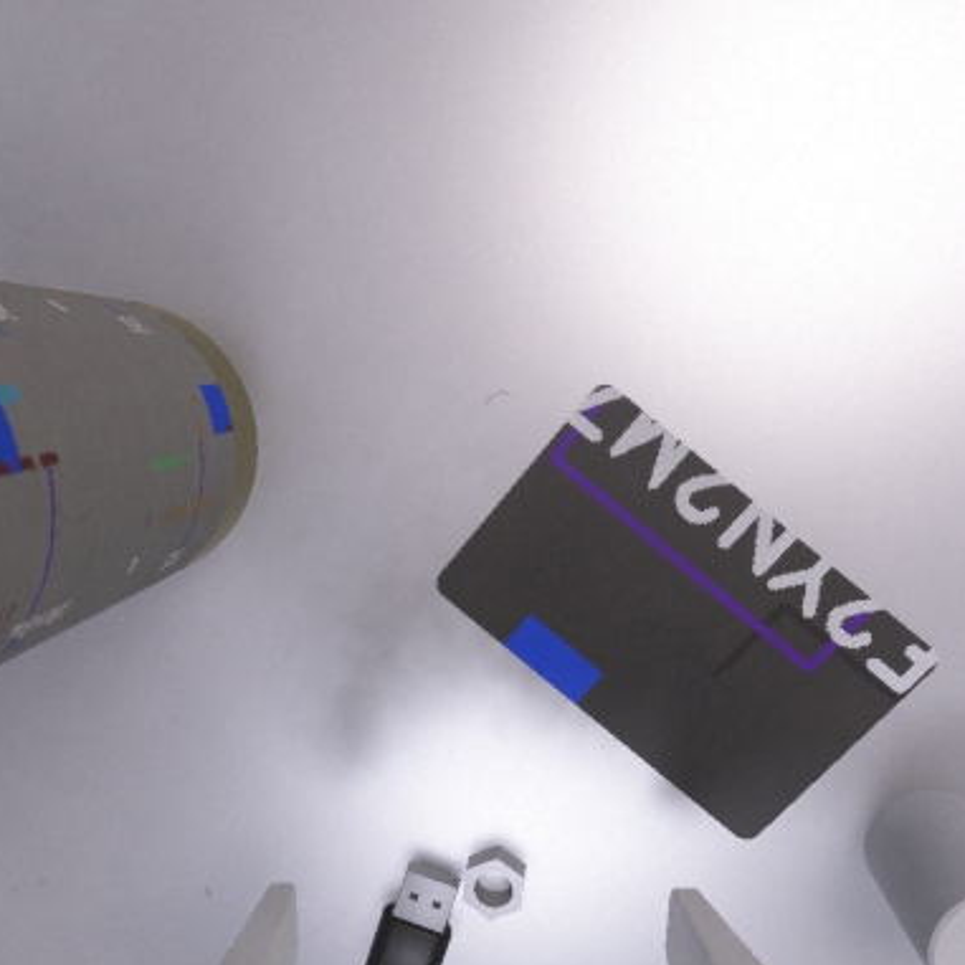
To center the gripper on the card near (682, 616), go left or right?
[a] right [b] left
a

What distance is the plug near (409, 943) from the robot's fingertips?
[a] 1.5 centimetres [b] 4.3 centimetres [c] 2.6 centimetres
b

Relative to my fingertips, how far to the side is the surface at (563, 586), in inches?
right: 0.7 inches

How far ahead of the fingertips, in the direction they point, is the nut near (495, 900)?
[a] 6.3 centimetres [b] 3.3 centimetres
b

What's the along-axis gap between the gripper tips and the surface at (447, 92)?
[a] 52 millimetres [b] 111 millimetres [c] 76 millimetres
a

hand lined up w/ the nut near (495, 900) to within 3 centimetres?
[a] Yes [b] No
a

